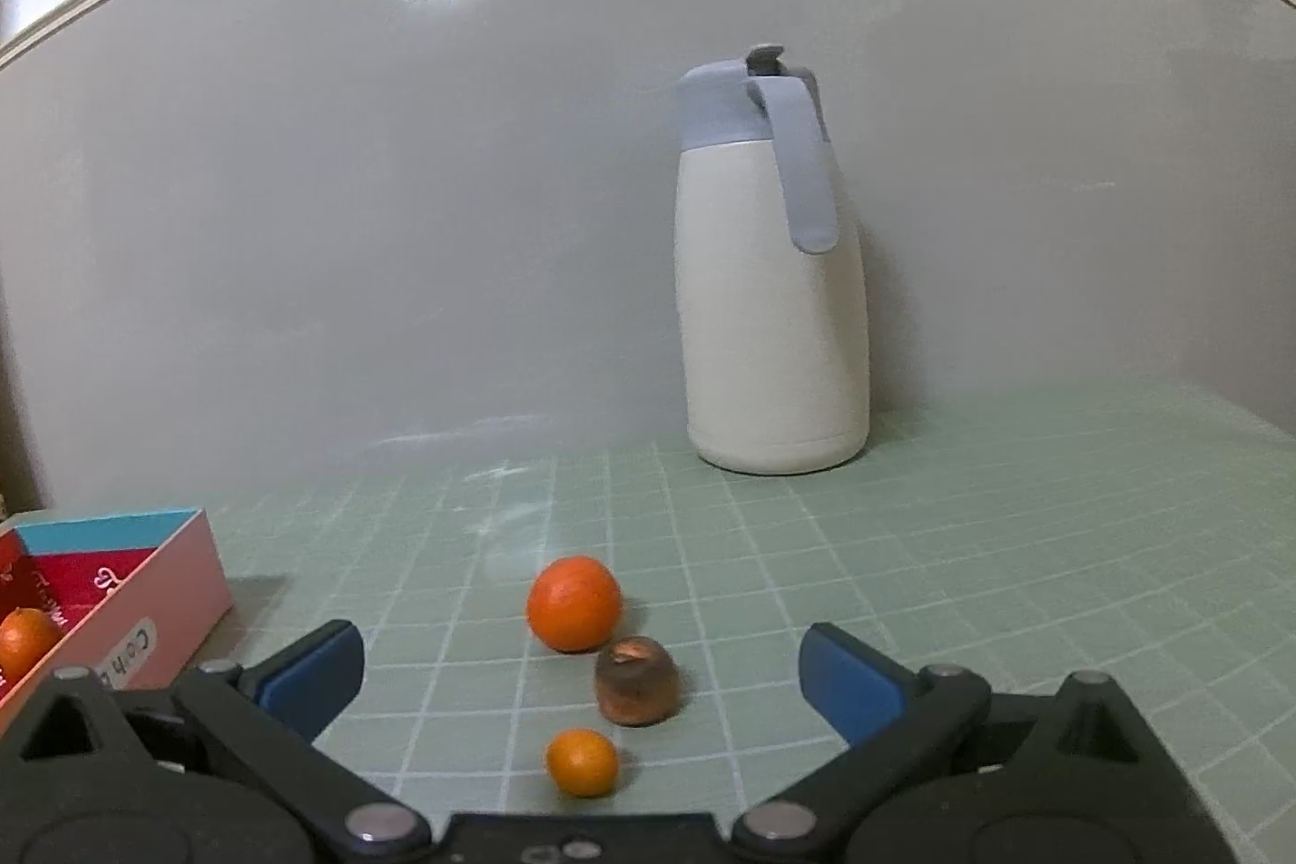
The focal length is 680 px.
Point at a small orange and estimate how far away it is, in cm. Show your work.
Position in the image: (577, 603)
Edge pixels: (541, 639), (609, 570)
Apparent size = √((609 − 541)² + (639 − 570)²) = 97 px
Physical size ≈ 3.8 cm
Distance = focal length × physical size ÷ apparent size = 680 × 3.8 ÷ 97 = 26.6 cm
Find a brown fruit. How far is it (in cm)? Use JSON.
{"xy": [637, 682], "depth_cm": 20.9}
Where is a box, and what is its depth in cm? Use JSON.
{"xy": [133, 591], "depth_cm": 24.0}
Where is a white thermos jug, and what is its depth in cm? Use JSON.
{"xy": [769, 260], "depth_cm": 36.4}
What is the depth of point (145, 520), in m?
0.315
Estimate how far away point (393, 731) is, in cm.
22.9
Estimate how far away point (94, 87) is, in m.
0.461
